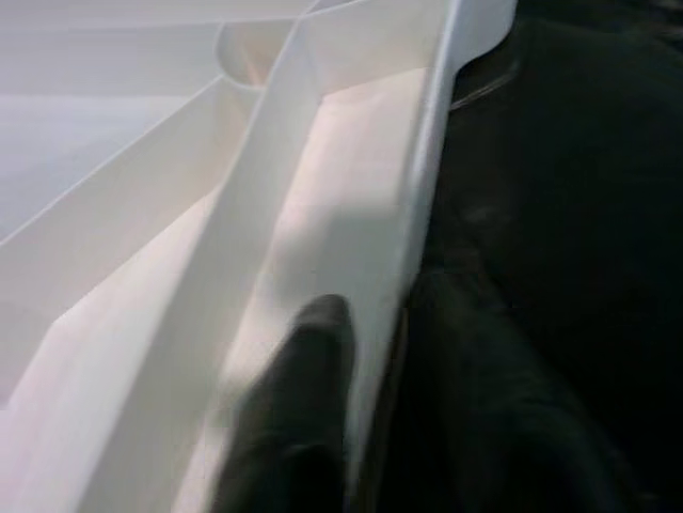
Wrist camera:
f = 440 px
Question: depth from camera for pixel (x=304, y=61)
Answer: approximately 16.0 centimeters

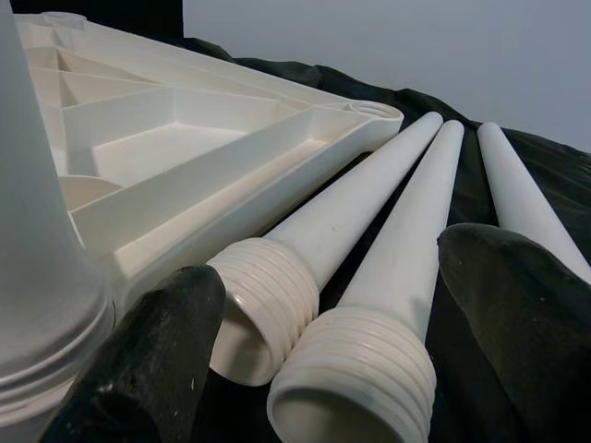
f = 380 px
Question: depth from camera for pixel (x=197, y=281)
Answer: approximately 8.4 centimeters

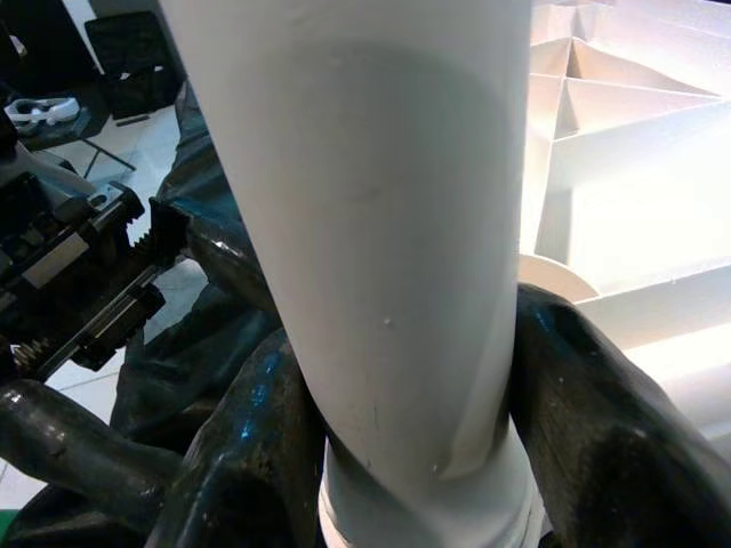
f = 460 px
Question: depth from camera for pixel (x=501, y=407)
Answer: approximately 7.4 centimeters

